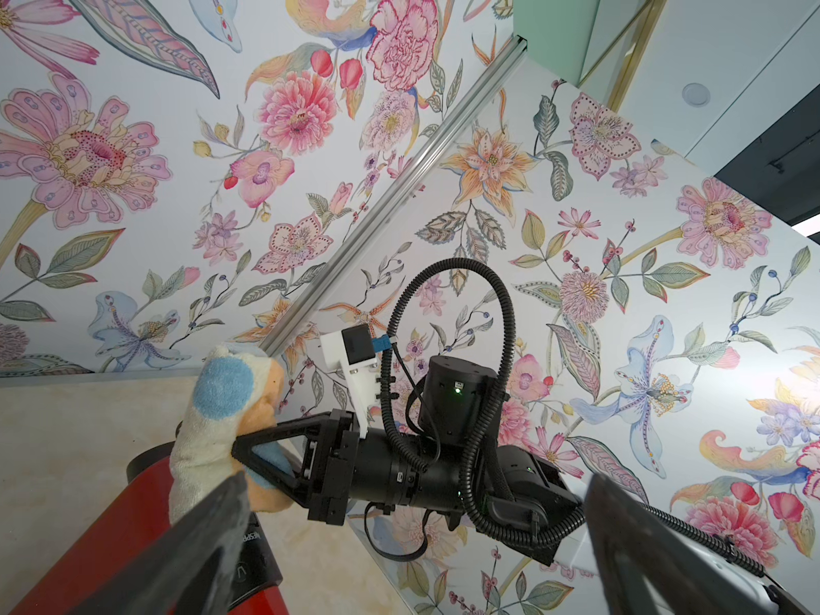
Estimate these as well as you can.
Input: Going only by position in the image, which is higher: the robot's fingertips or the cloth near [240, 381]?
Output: the cloth near [240, 381]
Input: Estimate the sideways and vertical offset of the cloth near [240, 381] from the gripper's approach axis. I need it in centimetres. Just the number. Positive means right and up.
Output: [-13.7, -8.4]
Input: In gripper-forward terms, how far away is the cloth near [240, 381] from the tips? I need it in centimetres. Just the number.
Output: 14.9
